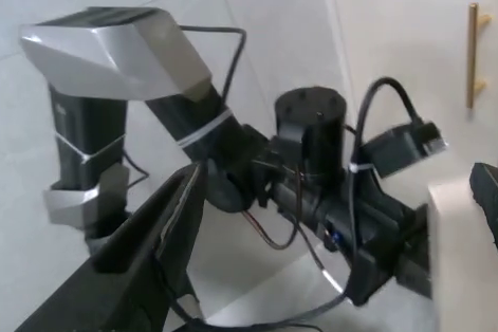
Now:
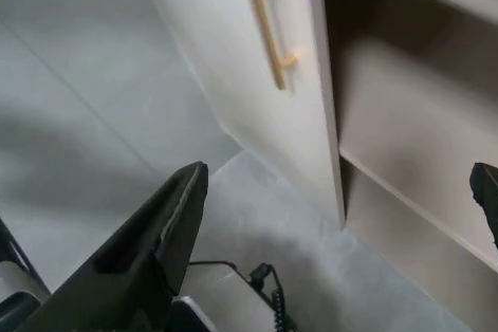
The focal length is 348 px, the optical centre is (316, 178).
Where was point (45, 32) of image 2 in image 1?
[277, 88]
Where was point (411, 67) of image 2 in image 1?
out of view
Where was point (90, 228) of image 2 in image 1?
[250, 252]
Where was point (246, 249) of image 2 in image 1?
[380, 292]
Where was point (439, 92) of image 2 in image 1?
out of view
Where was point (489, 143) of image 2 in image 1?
out of view
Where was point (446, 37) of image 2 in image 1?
out of view
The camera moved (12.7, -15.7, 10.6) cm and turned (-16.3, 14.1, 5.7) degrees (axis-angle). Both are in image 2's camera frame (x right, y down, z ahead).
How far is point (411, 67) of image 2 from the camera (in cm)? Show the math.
In image 1: out of view, so can't triangulate
Estimated depth ≈ 56.4 cm
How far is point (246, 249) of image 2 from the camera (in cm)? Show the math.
In image 1: (380, 292)
Lens distortion: small
Without the rotation = (380, 292) rotated by (16.3, -14.1, -5.7) degrees = (298, 186)
Disparity in y = 186 - 249 = -63 px
Pixels from centre = 186 - 178 = 8 px
Depth = (focal length · move down - pixels from centre · move ahead) / disparity = (348 · (-15.7) - 8 · 10.6) / (-63) = (-5463.6 - 84.8) / (-63) = -5548.4 / (-63) = 88.1 cm
